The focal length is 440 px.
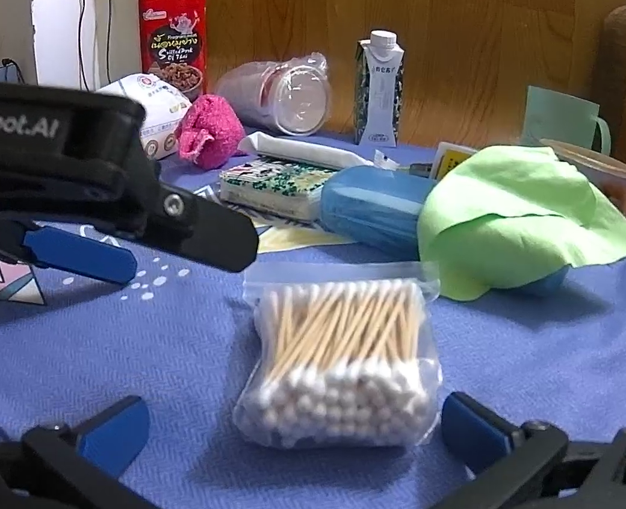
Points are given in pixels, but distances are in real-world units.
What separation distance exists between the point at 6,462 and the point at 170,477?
0.061 metres

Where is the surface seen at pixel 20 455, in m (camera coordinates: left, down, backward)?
(0.060, 0.040, -0.071)

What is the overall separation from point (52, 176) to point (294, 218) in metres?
0.205

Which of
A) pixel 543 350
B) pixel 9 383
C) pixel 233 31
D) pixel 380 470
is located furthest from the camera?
pixel 233 31

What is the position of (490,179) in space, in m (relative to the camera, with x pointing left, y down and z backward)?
(-0.101, -0.044, -0.241)

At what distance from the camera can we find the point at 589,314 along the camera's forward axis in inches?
7.73

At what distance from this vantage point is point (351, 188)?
250mm

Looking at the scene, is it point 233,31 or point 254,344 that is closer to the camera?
point 254,344

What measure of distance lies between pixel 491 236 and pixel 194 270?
0.477 ft

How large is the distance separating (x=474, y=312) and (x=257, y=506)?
13.2cm

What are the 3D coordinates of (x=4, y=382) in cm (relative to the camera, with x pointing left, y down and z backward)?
(12.5, 5.0, -14.7)

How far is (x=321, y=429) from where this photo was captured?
12.4cm

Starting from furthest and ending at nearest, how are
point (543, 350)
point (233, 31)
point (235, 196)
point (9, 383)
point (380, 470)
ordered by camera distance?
point (233, 31), point (235, 196), point (543, 350), point (9, 383), point (380, 470)

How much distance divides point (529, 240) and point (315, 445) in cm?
13.6

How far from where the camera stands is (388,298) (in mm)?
167

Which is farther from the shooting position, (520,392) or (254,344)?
(254,344)

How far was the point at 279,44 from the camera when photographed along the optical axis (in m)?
0.599

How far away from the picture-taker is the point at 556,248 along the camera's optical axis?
189mm

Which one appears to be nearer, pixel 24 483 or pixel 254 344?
pixel 24 483

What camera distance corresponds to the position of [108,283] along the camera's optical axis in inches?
8.39

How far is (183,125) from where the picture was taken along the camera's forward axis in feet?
1.187

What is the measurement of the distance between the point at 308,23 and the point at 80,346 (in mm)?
541

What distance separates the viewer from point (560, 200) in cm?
22.4
